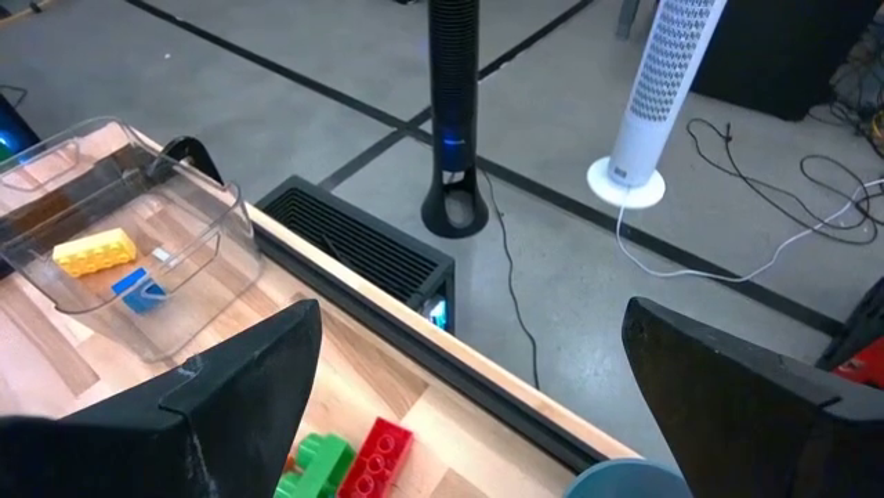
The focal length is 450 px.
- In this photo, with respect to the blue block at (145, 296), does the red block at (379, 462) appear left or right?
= right
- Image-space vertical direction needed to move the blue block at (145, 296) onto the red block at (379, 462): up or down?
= down
